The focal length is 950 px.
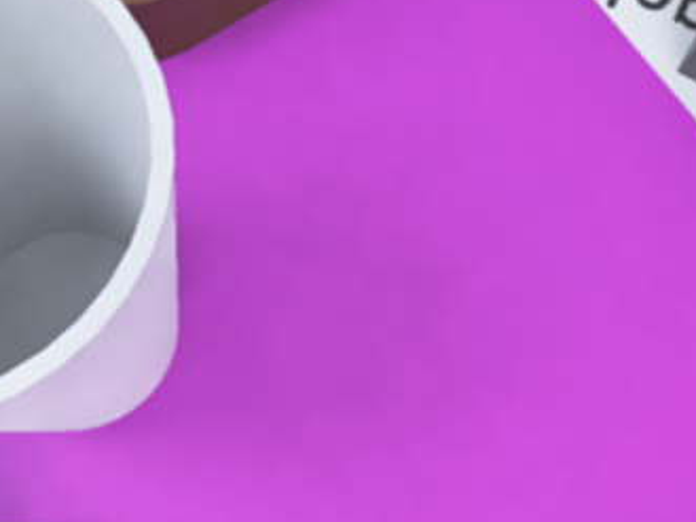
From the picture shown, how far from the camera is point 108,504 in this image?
229 millimetres

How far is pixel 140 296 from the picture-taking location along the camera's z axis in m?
0.139

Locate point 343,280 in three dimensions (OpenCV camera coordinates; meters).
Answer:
(-0.001, 0.005, 0.249)

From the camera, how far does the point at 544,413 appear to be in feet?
0.796

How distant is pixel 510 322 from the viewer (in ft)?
0.816

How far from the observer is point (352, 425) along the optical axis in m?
0.238

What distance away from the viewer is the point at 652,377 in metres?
0.247

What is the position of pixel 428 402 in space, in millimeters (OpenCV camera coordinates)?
(20, 36, 241)

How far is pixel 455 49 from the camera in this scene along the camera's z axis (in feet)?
0.883

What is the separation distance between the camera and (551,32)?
0.894 ft

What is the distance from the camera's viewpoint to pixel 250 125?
25.9cm
